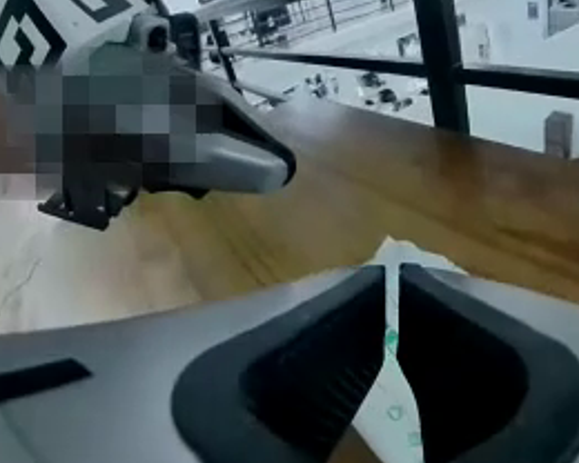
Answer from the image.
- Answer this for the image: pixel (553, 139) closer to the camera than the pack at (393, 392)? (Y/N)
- N
